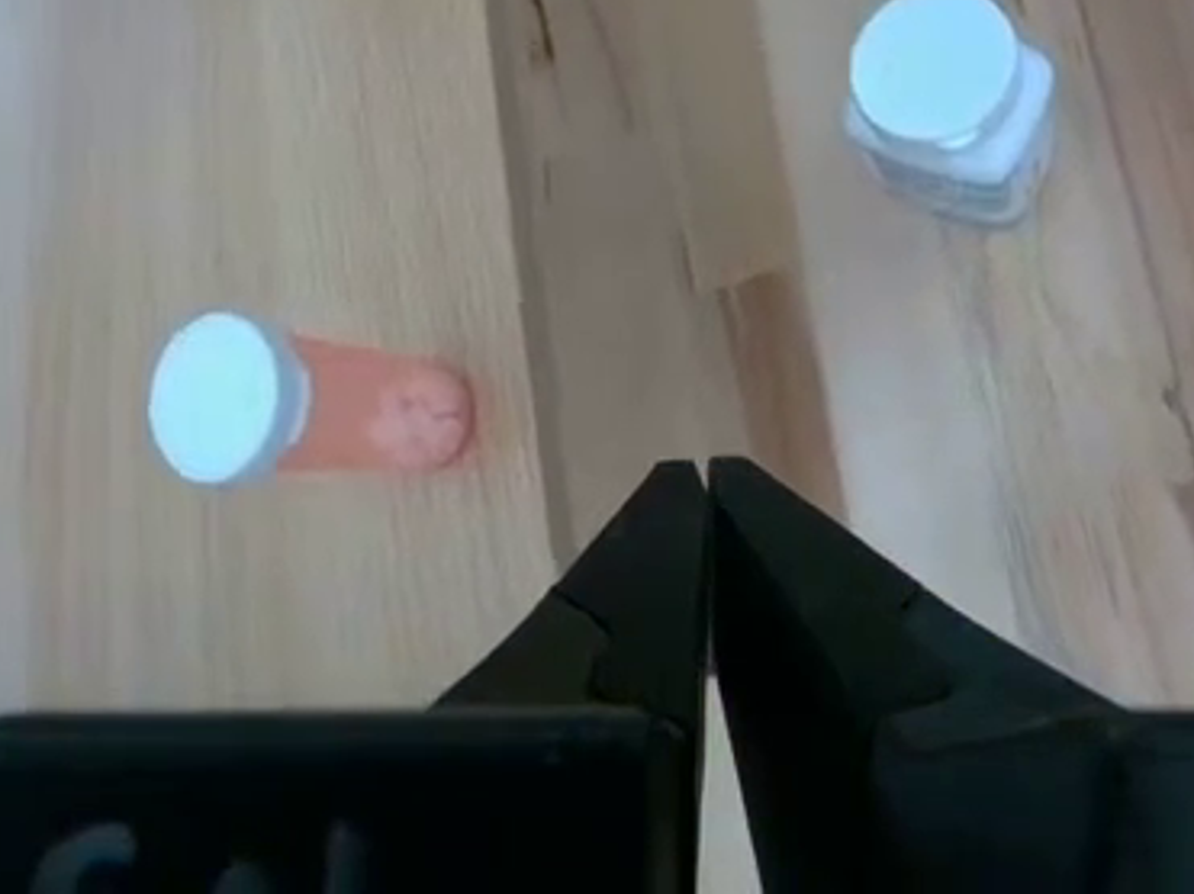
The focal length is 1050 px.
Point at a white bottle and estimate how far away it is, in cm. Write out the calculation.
Position in the image: (947, 117)
Edge pixels: (851, 93), (1049, 115)
Size in the image = √((1049 − 851)² + (115 − 93)²) = 199 px
Physical size ≈ 5.1 cm
Distance from the camera = focal length × physical size ÷ size in the image = 1050 × 5.1 ÷ 199 = 26.9 cm
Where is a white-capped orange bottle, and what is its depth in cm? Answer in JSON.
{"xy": [275, 400], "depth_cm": 15.8}
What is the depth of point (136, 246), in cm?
25.8
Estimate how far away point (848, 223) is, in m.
0.34
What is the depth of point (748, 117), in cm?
35.5
